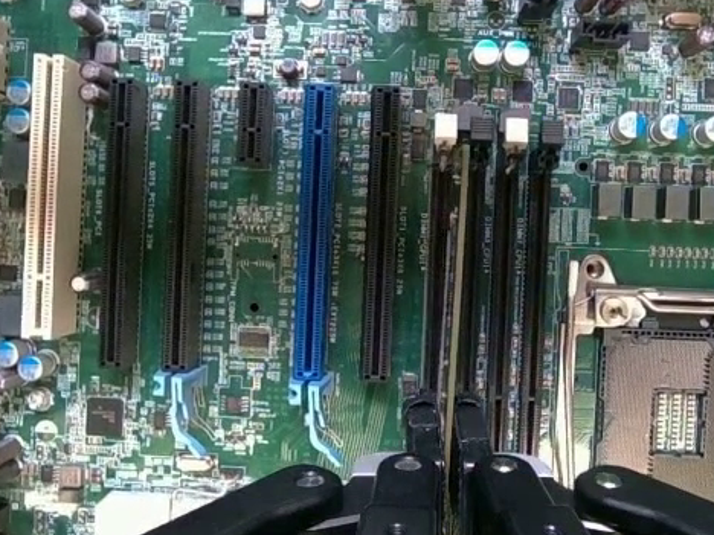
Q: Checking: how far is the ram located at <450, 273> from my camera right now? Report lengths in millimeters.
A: About 187 mm.
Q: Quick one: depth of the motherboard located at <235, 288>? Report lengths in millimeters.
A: Looks like 196 mm.
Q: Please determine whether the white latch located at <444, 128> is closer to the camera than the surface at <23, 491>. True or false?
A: True
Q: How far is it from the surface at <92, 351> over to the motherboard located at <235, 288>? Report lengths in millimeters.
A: It comes to 51 mm.
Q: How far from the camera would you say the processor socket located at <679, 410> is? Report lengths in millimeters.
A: 183 mm from the camera.
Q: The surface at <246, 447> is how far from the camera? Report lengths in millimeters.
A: Its depth is about 197 mm.
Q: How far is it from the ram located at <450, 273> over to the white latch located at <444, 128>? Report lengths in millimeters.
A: My estimate is 45 mm.
